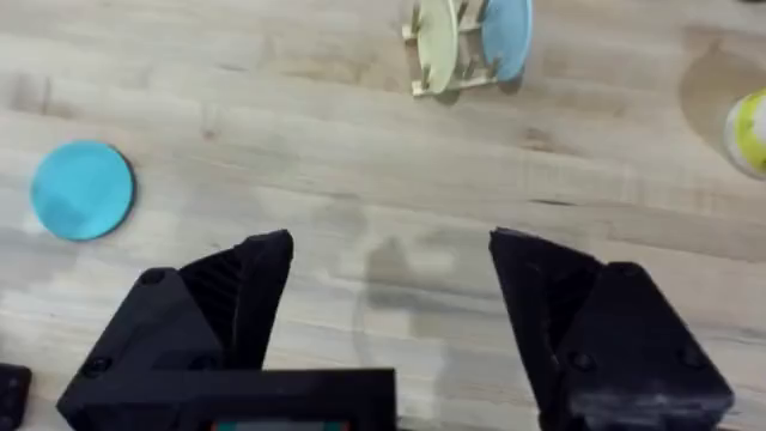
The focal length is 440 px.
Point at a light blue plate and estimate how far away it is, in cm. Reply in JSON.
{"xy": [84, 177], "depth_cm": 50.4}
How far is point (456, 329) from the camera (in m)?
0.492
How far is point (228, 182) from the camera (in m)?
0.507
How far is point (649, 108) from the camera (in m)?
0.514
